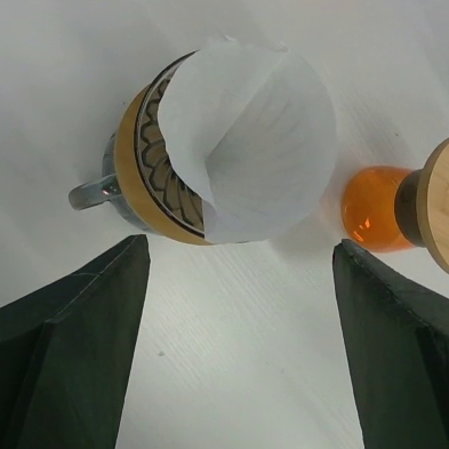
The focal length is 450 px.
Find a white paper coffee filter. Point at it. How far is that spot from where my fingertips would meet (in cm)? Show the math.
Where the fingertips would meet: pixel (238, 251), depth ≈ 14.9 cm
White paper coffee filter: pixel (248, 123), depth ≈ 28.6 cm
Forward = object depth − fingertip depth = 28.6 − 14.9 = 13.7 cm
Right of the fingertips ≈ 0.7 cm
Down from the fingertips ≈ -6.4 cm
Distance = √(forward² + right² + down²) = √(13.7² + 0.7² + (-6.4)²) = 15.1 cm
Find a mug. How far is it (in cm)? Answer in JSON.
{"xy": [139, 182], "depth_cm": 24.1}
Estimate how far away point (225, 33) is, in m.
0.42
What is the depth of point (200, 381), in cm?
39.8
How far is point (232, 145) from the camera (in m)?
0.30
